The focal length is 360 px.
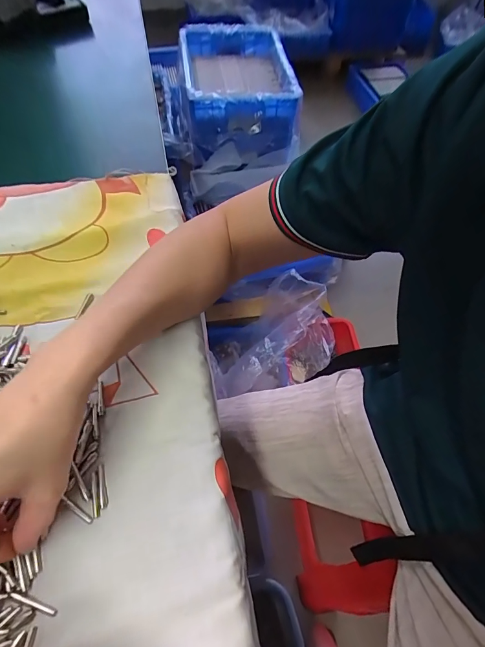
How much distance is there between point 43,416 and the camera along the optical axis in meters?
0.200

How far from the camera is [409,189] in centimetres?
21.8

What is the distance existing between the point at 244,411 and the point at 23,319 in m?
0.331

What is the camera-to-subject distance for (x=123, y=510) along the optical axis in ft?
0.821

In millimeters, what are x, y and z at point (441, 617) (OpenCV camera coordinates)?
(217, 321, 396)

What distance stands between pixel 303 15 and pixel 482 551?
196.6 cm

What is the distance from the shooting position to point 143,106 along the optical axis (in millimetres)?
502

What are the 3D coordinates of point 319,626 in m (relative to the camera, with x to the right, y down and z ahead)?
(0.162, 0.639, 0.763)

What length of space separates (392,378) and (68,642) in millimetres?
376

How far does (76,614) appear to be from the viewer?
0.724 feet

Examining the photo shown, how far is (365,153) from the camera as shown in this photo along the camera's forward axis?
8.92 inches

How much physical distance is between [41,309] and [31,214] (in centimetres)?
13.2

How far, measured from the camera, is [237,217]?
32.3cm

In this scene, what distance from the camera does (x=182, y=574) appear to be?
0.764ft

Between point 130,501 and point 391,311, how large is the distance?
52.7 centimetres

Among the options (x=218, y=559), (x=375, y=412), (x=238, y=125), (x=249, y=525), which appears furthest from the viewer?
(x=238, y=125)

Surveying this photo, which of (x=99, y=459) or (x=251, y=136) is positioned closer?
(x=99, y=459)

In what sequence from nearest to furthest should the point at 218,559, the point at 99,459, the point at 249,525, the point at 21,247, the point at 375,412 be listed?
the point at 218,559 < the point at 99,459 < the point at 21,247 < the point at 375,412 < the point at 249,525

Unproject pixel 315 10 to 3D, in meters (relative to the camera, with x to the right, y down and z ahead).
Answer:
(0.309, -1.327, 1.535)

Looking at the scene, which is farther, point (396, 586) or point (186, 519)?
point (396, 586)

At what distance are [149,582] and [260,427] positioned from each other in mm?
303

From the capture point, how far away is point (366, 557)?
18.72 inches

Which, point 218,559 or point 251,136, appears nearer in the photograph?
point 218,559
